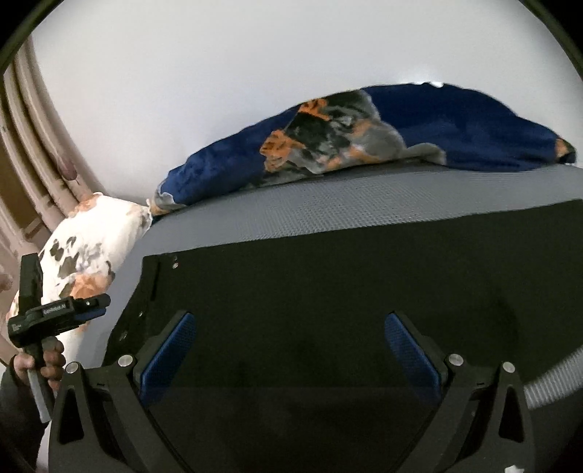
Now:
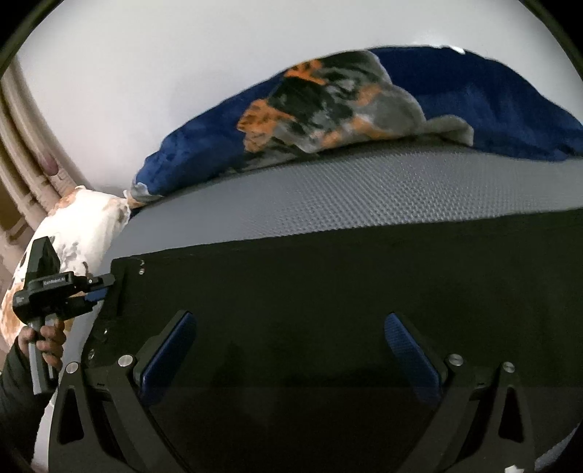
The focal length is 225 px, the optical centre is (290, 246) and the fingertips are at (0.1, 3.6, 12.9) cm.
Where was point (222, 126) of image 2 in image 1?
[245, 149]
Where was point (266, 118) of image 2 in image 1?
[283, 145]
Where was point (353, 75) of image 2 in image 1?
[351, 113]
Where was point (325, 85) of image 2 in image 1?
[329, 120]
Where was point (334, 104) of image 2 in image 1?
[335, 136]
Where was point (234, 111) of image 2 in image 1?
[255, 137]
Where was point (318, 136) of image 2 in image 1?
[323, 161]
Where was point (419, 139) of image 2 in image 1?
[403, 161]
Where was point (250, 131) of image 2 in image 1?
[270, 155]
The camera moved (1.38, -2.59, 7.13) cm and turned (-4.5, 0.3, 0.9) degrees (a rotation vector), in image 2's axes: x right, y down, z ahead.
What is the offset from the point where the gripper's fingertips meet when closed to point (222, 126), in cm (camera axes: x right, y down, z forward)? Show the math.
Same point in image 1: (245, 149)
Lens distortion: too large to triangulate
Depth ≈ 26.5 cm
Right of the camera ≈ -9.2 cm
Down from the camera ≈ -16.3 cm
From the fingertips = (right, down, depth) - fingertips = (-9.2, -16.3, 26.5) - (0.1, 3.6, 12.9) = (-9.3, -19.9, 13.6) cm
Between the fingers? no
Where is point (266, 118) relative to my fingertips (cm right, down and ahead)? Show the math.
Same point in image 1: (283, 145)
Lens distortion: too large to triangulate
Depth ≈ 24.2 cm
Right of the camera ≈ -2.9 cm
Down from the camera ≈ -15.7 cm
From the fingertips = (right, down, depth) - fingertips = (-2.9, -15.7, 24.2) - (0.1, 3.6, 12.9) = (-3.0, -19.3, 11.3) cm
Between the fingers? no
